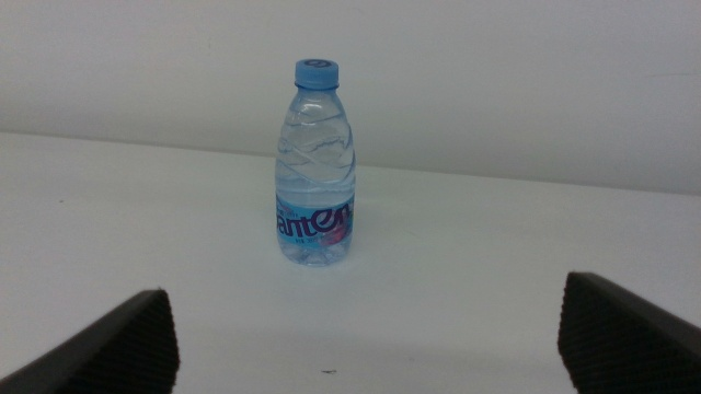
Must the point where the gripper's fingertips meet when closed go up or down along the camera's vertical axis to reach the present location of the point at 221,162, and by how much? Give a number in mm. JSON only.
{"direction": "up", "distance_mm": 75}

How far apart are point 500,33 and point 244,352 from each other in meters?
0.434

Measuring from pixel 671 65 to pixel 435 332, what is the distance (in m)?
0.436

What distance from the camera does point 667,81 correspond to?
56.3cm

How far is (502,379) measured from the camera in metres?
0.324

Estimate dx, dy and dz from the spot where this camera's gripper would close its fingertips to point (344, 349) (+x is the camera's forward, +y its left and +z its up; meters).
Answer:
(0.216, 0.006, -0.070)

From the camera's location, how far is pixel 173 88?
1.994 feet

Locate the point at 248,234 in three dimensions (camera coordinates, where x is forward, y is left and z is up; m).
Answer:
(0.448, 0.086, -0.032)

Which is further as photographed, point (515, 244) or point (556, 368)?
point (515, 244)

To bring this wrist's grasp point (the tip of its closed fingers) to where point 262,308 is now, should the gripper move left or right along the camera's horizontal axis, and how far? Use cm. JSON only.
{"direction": "left", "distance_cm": 6.6}

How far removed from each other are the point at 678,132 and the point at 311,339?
0.522 metres

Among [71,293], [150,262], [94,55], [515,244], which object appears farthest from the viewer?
[94,55]

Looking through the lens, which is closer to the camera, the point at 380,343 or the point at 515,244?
the point at 380,343

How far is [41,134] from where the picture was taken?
0.656m

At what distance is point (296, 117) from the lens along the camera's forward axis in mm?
352

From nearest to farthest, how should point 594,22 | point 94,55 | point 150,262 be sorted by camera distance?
point 150,262
point 594,22
point 94,55

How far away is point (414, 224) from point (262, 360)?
216 mm

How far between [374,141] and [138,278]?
1.109 ft

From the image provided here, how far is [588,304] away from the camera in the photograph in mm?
109

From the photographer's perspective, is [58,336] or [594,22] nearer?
[58,336]

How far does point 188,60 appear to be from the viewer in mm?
590

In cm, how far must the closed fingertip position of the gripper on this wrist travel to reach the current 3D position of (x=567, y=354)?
4.8

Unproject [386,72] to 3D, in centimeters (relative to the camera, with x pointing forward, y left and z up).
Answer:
(58.0, -5.1, 14.8)

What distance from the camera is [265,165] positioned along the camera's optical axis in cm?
57.7

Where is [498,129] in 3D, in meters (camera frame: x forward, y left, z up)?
(0.606, -0.191, 0.085)

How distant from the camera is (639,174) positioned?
62.3 centimetres

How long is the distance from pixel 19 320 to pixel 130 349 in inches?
11.87
